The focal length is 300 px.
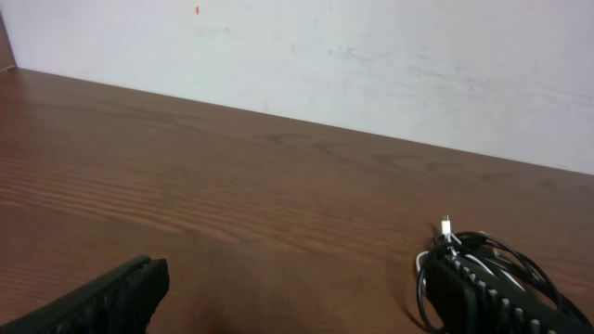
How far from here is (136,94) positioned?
1.918ft

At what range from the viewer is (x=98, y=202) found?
1.083 ft

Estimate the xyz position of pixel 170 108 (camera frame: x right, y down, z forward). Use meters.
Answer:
(-0.240, -0.111, 0.560)

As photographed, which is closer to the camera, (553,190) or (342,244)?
(342,244)

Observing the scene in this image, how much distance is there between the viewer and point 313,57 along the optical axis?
55.6 cm

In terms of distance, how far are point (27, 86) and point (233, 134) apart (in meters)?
0.379

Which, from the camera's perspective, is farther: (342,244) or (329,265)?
(342,244)

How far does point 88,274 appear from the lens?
258mm

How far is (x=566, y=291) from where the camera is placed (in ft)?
1.131

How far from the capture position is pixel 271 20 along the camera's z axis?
1.732ft

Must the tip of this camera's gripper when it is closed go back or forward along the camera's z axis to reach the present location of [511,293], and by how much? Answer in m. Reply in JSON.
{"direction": "back", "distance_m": 0.026}

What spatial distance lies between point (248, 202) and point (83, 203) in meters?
0.179

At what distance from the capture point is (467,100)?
586 millimetres

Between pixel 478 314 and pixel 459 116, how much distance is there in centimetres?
61.8

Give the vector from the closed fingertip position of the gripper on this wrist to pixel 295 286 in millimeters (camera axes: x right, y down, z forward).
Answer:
(-3, 79, 191)

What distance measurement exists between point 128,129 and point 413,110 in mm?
516

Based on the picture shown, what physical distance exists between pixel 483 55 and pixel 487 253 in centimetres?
37.7

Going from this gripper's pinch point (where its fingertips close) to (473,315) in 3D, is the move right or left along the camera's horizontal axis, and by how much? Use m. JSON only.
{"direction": "right", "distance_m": 0.043}

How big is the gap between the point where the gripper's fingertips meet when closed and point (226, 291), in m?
0.201

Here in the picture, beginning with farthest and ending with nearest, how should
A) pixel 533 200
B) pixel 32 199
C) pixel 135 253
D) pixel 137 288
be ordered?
pixel 533 200 > pixel 32 199 > pixel 135 253 > pixel 137 288

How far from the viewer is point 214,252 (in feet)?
0.990

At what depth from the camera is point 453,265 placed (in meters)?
0.084

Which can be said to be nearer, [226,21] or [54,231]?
[54,231]

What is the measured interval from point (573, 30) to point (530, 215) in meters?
0.334

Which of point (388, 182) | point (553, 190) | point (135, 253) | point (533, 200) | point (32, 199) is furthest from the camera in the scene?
point (553, 190)

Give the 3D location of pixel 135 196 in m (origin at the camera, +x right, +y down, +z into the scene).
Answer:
(-0.191, 0.033, 0.349)

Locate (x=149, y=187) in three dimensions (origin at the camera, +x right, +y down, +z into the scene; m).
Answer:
(-0.182, 0.025, 0.366)
